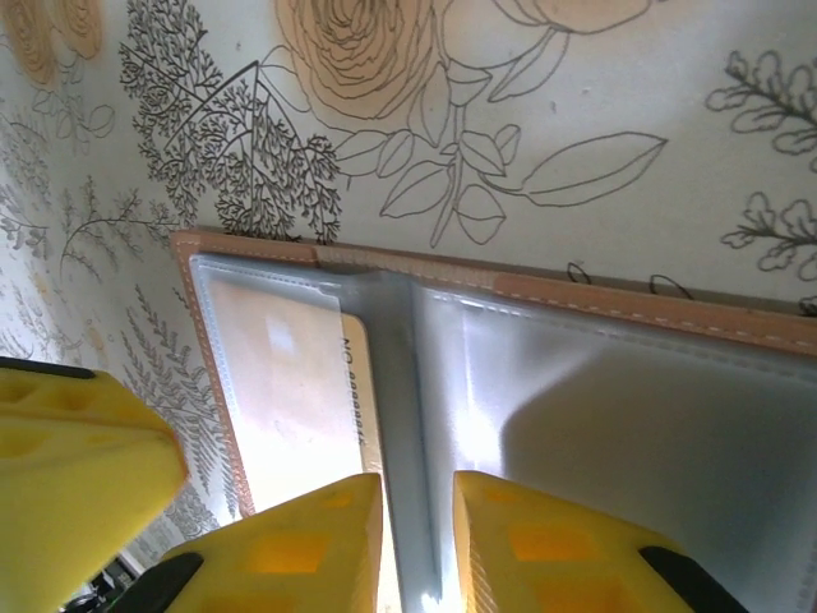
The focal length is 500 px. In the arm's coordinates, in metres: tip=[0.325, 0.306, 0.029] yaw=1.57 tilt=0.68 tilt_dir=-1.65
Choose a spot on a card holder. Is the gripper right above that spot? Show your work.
Card holder: pixel (679, 433)
Where the gripper would land: (461, 456)
Offset right in the picture ≈ 0.038 m
Offset up in the picture ≈ 0.023 m
Picture right, in the arm's axes = (cos(yaw), sin(yaw)) = (cos(1.57), sin(1.57)) = (0.001, 1.000)
Picture up, in the arm's axes = (-sin(yaw), cos(yaw)) = (-1.000, 0.001)
Move = offset right × picture right + offset up × picture up = 0.038 × (0.001, 1.000) + 0.023 × (-1.000, 0.001) = (-0.023, 0.038) m
Goal = tip + move = (0.325, 0.306) + (-0.023, 0.038) = (0.302, 0.344) m
Length of the move = √((-0.023)² + 0.038²) = 0.044 m
Lined up (within 0.02 m)? 0.044 ≥ 0.02, so no
